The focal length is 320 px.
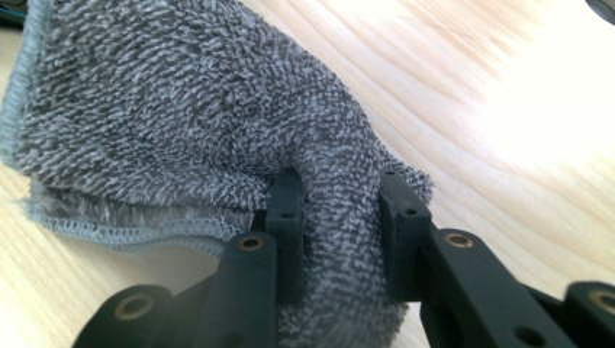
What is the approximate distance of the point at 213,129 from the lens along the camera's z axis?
7.9 cm

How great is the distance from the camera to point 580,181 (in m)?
0.14

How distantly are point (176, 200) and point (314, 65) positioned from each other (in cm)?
5.0

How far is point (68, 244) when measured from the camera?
111mm

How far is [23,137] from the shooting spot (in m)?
0.07

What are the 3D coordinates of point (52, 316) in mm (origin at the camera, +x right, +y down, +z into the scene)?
(-84, 48, 104)

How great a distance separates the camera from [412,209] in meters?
0.07

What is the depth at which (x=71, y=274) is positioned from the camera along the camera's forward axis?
0.11 meters

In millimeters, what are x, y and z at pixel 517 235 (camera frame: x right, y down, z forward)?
(89, 26, 132)

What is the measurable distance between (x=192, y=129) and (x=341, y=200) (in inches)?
1.60

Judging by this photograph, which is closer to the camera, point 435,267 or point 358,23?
point 435,267

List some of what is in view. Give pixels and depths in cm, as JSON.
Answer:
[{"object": "grey terry cloth", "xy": [189, 123], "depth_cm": 7.8}]

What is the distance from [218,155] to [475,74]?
5.49 inches

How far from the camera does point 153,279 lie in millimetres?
108

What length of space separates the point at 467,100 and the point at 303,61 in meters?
0.10

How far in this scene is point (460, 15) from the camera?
170 millimetres

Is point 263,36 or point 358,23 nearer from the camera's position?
point 263,36
